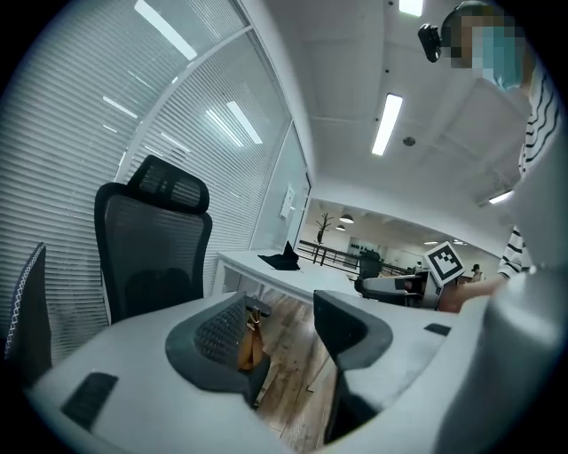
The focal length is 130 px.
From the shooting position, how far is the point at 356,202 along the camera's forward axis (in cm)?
320.5

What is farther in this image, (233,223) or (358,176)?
(358,176)

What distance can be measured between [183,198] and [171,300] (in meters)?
0.452

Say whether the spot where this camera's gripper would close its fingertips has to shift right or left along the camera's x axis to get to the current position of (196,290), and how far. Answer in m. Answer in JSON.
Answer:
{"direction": "left", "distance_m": 0.446}

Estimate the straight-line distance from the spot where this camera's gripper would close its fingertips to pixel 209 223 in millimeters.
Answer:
704

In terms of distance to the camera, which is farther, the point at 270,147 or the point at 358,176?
the point at 358,176

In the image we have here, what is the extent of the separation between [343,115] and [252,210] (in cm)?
286.8

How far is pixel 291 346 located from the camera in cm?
107.2

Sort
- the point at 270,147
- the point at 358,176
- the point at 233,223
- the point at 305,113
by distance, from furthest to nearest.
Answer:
the point at 358,176
the point at 305,113
the point at 270,147
the point at 233,223

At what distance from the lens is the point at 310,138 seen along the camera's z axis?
2254mm

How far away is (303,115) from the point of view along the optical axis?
5.499 feet

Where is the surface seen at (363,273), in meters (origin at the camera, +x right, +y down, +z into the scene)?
(1.602, 0.938, 2.397)

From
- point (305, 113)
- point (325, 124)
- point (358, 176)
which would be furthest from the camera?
point (358, 176)

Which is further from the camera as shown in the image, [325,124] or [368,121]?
[325,124]

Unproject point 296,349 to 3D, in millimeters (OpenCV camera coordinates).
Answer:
(127, 1197, 1033)

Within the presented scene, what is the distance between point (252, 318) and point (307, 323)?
5.053ft

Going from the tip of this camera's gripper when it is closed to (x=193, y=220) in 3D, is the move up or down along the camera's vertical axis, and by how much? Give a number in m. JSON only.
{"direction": "up", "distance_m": 0.088}

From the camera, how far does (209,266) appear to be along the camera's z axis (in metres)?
0.875

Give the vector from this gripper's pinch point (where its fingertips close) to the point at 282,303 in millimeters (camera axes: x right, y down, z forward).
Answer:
(-26, 1139, 1809)

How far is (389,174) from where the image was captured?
9.930ft

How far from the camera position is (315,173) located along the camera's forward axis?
10.778ft

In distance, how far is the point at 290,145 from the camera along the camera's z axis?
162.8 centimetres

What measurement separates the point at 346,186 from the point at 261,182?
9.432 feet

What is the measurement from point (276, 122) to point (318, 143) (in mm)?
2149

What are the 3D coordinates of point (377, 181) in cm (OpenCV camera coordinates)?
(253.8, -124.5, 310.3)

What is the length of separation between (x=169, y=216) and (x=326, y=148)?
387.7cm

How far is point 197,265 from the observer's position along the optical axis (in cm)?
60.4
